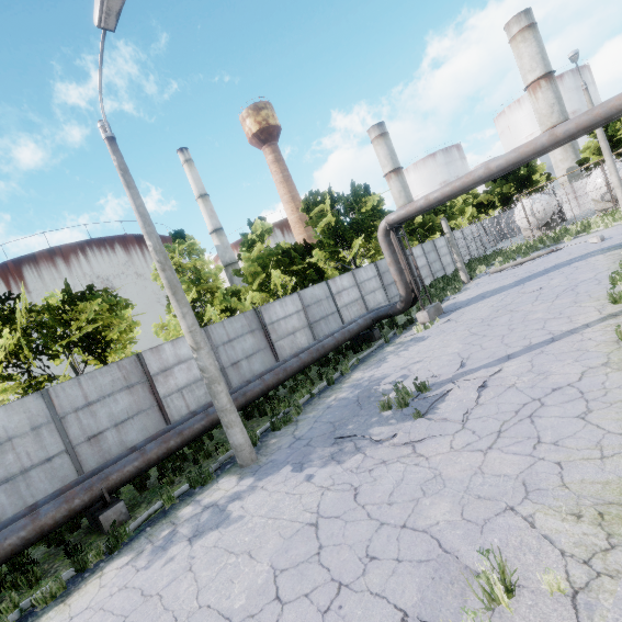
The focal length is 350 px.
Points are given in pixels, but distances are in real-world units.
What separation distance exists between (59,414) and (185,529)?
603cm

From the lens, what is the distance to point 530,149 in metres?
12.6

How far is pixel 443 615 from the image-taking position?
10.8 ft

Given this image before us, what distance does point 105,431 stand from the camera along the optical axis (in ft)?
35.0

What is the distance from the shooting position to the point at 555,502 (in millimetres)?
4140

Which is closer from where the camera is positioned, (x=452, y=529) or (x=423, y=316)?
(x=452, y=529)

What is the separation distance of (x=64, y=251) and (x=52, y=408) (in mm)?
71790

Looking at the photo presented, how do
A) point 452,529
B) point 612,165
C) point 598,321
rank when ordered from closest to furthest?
point 452,529
point 598,321
point 612,165

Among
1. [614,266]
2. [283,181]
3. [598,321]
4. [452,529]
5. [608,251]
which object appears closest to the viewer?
[452,529]

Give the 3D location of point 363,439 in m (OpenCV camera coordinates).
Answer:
(1.13, 2.79, 7.57)

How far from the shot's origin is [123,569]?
239 inches

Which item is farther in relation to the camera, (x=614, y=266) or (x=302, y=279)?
(x=302, y=279)

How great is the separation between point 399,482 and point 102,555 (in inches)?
241

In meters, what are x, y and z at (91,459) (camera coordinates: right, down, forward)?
(-6.67, 4.50, 10.21)

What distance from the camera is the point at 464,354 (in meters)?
10.4

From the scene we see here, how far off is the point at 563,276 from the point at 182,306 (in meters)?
15.3

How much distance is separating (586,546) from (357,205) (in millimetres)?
24066

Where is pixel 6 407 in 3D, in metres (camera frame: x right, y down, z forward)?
(-8.28, 2.63, 9.08)

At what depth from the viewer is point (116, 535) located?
7028 mm

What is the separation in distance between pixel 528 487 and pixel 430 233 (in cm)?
3792

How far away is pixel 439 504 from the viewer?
4.81 metres

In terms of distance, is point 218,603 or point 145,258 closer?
point 218,603

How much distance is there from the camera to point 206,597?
15.3 feet
